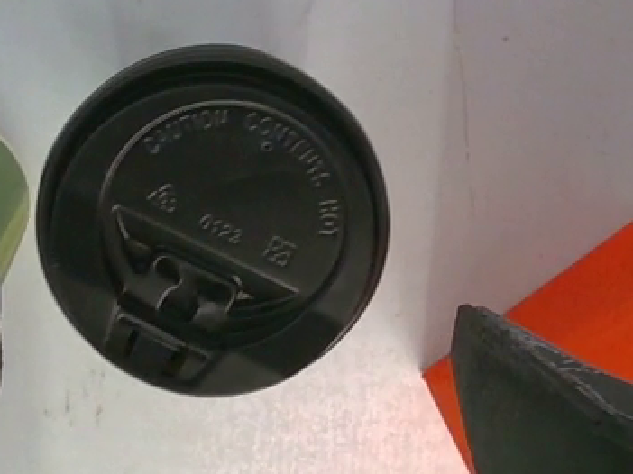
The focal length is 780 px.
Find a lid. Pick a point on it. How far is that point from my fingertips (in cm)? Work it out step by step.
Where the fingertips would meet: pixel (225, 320), depth ≈ 14.9 cm
Lid: pixel (210, 193), depth ≈ 18.3 cm
Ahead = object depth − fingertip depth = 18.3 − 14.9 = 3.4 cm
Right of the fingertips ≈ -0.4 cm
Down from the fingertips ≈ -2.6 cm
Straight-line distance = √(ahead² + right² + down²) = √(3.4² + (-0.4)² + (-2.6)²) = 4.3 cm
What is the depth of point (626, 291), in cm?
28.0
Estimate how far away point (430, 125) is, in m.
0.296
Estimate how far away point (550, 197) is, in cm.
30.6
